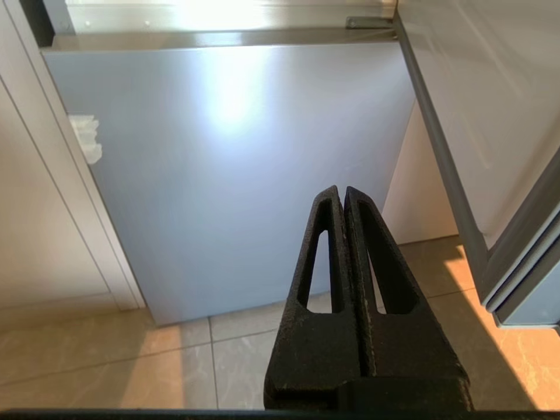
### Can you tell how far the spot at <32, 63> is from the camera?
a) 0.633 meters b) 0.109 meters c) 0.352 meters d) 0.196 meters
a)

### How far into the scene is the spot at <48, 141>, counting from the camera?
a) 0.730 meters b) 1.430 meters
a)

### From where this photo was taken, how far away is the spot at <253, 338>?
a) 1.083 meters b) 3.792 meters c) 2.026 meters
a)

